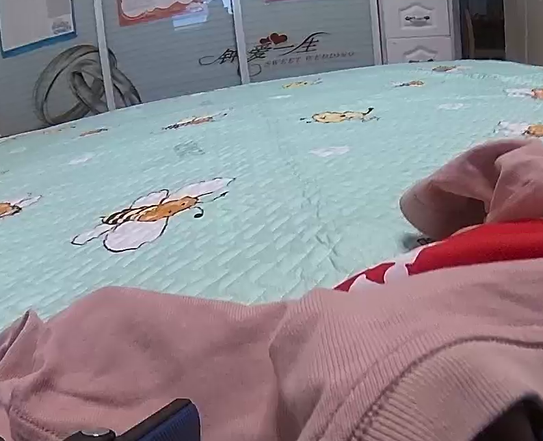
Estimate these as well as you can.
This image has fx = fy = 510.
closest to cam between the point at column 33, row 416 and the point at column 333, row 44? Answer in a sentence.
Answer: Of the two, the point at column 33, row 416 and the point at column 333, row 44, the one nearest the camera is the point at column 33, row 416.
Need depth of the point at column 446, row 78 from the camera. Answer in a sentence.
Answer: In camera coordinates, the point at column 446, row 78 has a depth of 1.22 meters.
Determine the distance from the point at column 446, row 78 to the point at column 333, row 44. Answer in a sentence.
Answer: The actual distance between the point at column 446, row 78 and the point at column 333, row 44 is close to 1.33 meters.
